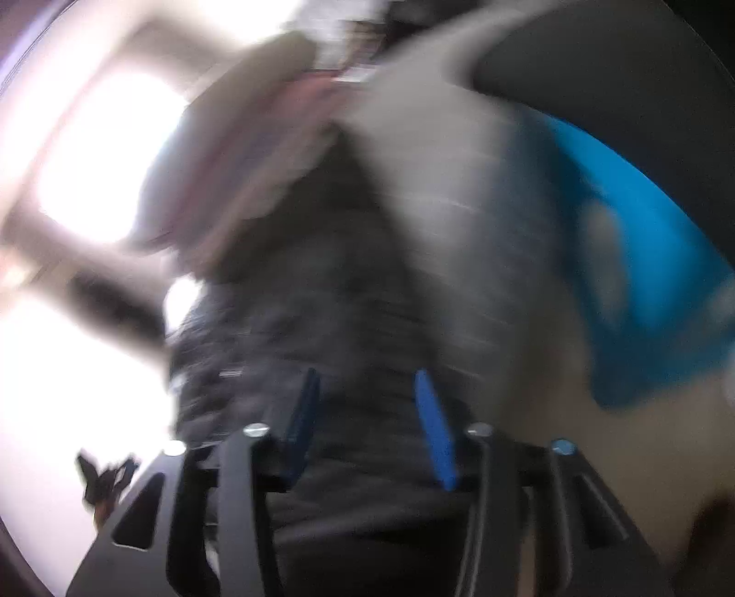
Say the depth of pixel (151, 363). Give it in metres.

1.601

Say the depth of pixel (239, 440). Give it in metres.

0.077

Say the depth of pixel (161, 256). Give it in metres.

1.888

